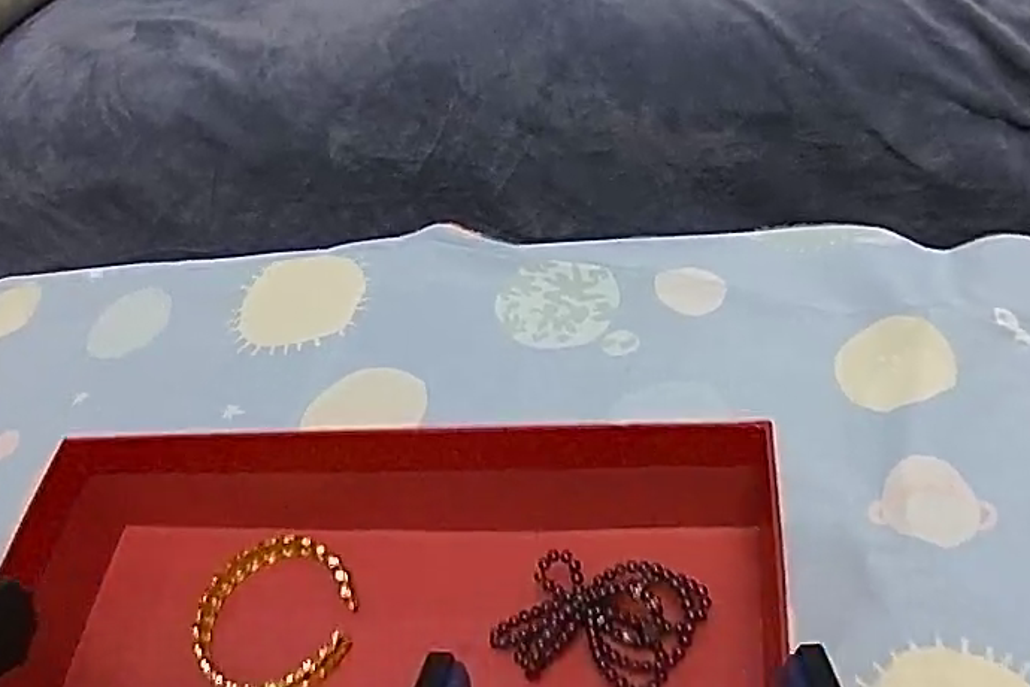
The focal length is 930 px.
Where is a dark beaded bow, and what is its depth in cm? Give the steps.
Pixel: (636, 617)
Opposite edges: (527, 608), (689, 639)
Size in the image = sqrt((689 - 527)^2 + (639 - 608)^2) = 165 px
True size ≈ 4.9 cm
Distance = focal length * true size / size in the image = 930 * 4.9 / 165 = 27.6 cm
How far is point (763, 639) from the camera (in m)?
0.26
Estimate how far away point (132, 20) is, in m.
0.83
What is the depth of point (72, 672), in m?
0.27
